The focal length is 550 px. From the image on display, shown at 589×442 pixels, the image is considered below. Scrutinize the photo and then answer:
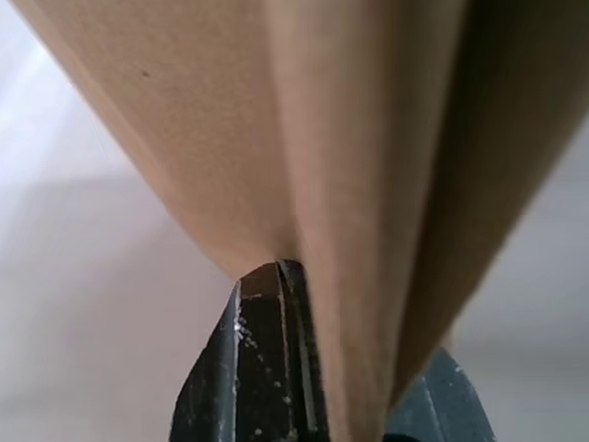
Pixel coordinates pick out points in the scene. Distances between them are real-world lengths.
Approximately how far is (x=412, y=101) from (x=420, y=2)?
0.010 meters

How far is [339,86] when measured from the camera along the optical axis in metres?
0.063

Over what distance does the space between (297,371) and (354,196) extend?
22mm

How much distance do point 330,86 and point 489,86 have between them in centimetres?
1.7

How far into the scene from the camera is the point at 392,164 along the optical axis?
6.1cm

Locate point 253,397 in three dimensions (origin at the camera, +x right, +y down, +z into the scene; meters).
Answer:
(-0.005, 0.020, 0.061)

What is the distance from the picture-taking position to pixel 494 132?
0.064m

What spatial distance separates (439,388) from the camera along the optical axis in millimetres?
68

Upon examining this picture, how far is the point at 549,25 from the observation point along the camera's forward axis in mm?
61

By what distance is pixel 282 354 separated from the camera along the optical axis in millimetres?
67

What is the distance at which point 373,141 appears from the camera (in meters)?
0.061

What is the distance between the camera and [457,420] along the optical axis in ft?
0.209

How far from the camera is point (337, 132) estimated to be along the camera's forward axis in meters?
0.064

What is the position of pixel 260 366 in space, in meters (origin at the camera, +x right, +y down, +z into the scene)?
(-0.004, 0.018, 0.065)

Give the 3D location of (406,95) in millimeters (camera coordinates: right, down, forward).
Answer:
(12, -13, 59)

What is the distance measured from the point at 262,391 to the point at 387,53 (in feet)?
0.132
